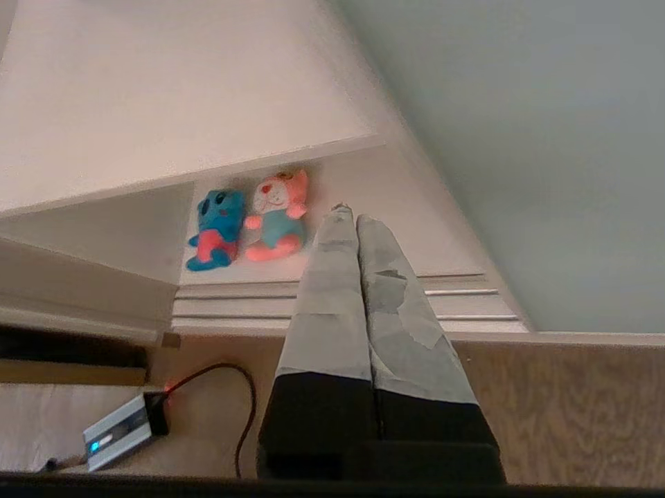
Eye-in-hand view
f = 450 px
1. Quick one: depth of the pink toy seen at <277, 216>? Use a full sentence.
From the lens, the pink toy seen at <277, 216> is about 871 millimeters away.
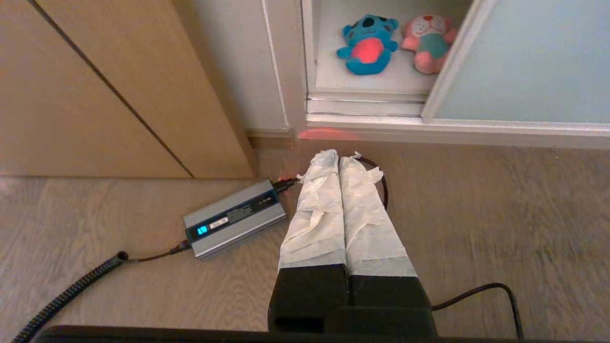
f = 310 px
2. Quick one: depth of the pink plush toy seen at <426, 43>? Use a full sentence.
From the lens, the pink plush toy seen at <426, 43> is about 781 millimeters away.
